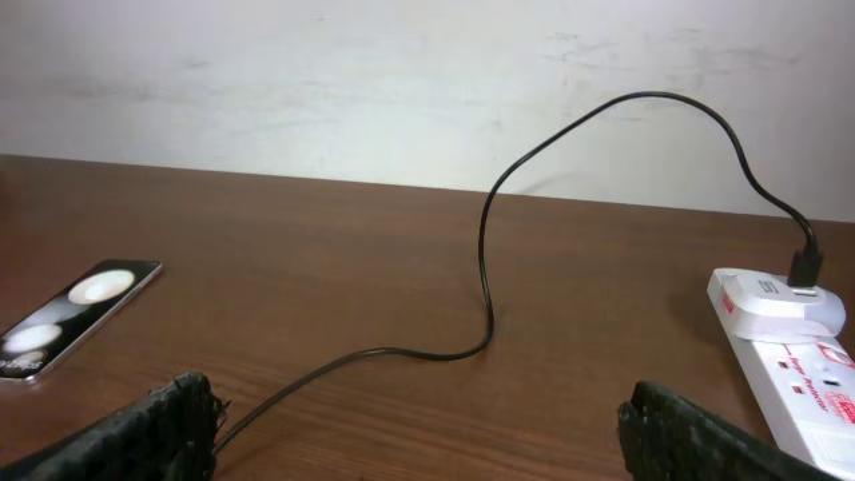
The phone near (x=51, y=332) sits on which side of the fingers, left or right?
Left
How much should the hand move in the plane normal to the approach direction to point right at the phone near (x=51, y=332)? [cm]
32.2 centimeters to the left / 15.5 centimeters down
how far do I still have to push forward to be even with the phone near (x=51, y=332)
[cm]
22.9 centimeters
